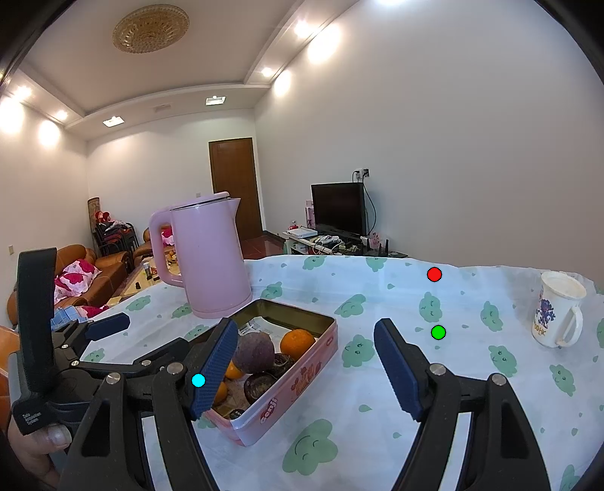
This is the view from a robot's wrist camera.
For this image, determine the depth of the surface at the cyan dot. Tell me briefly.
Looks like 7.2 cm.
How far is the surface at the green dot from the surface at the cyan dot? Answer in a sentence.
They're about 34.5 cm apart.
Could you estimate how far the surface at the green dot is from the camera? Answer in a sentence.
Its depth is about 30.5 cm.
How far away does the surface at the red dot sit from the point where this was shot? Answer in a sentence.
It's roughly 38.9 cm from the lens.
